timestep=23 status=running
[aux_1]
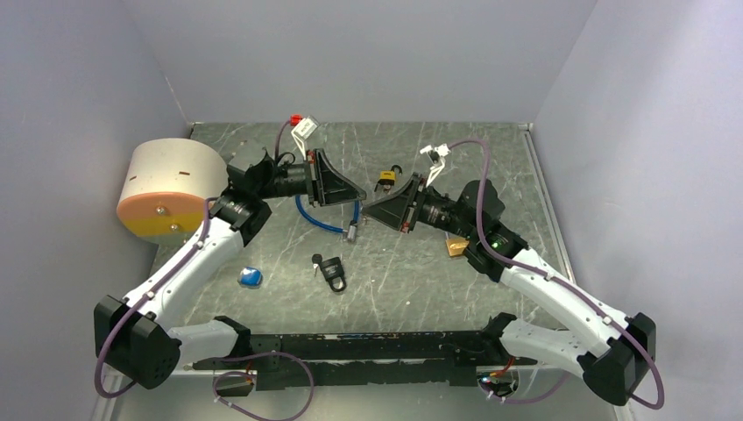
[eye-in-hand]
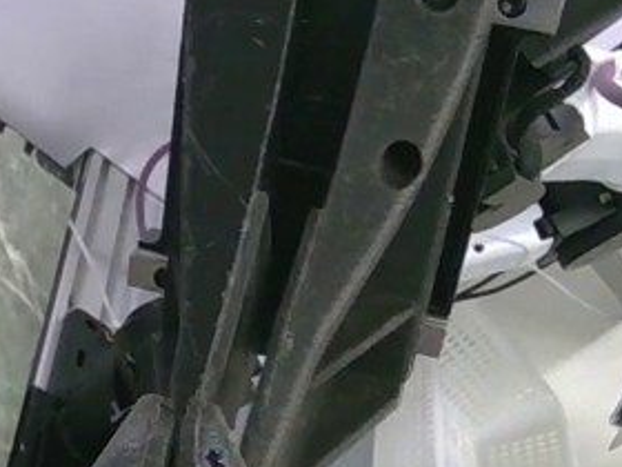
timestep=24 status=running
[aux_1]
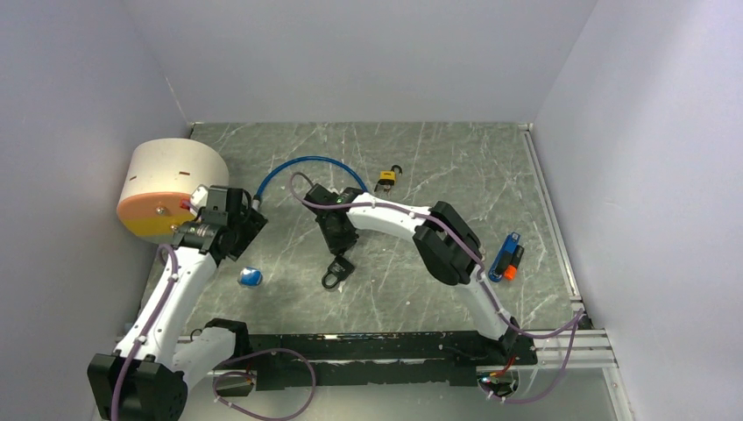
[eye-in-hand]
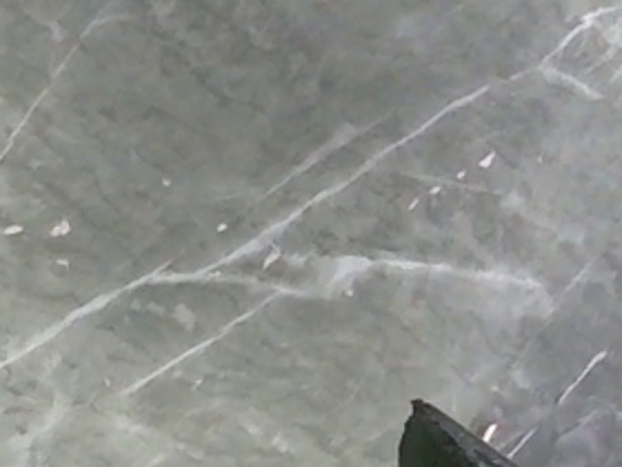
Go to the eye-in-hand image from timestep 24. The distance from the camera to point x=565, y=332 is 36.6 cm.
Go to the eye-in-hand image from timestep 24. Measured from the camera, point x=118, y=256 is 27.5 cm away.
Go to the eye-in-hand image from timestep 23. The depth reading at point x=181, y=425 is 12.7 cm.
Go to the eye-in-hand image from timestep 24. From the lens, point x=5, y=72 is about 24.8 cm away.
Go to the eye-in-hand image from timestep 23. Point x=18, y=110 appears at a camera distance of 81.0 cm.
